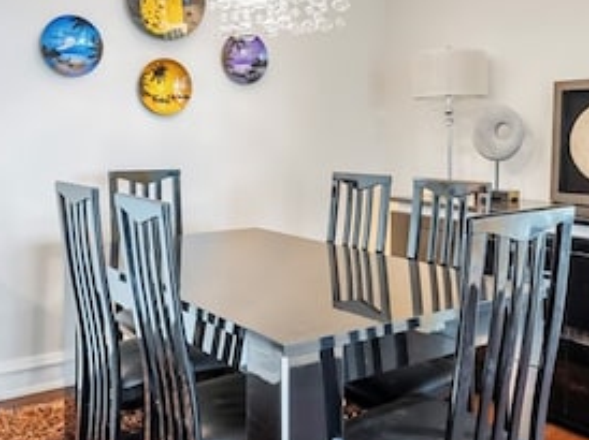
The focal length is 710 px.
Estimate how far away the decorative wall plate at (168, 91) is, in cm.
407.4
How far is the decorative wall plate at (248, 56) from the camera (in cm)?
440.6
